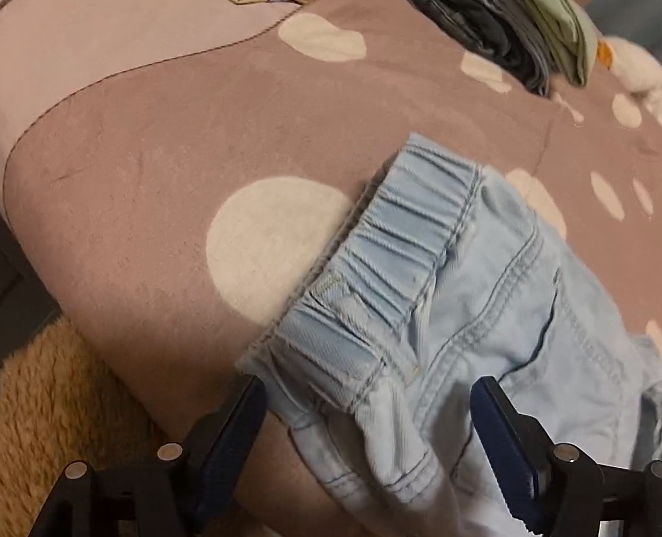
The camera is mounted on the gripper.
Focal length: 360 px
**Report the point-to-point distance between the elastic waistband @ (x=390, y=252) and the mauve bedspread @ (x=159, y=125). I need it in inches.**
4.9 inches.

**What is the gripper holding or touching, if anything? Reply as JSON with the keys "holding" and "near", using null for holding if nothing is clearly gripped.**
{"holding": null, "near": "light blue denim garment"}

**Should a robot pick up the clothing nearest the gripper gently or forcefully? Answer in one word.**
Gently

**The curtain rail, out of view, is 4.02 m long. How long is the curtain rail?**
The curtain rail is 4.02 m long.

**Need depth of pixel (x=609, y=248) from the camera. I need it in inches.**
9.9 inches.

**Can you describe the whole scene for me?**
A light blue denim garment with a gathered waistband lies on a soft, dusty pink surface patterned with cream spots. Some darker and green folded fabrics sit near the top right, and a fuzzy tan material shows at the lower left. Two dark gripper fingers reach in from the bottom of the view.

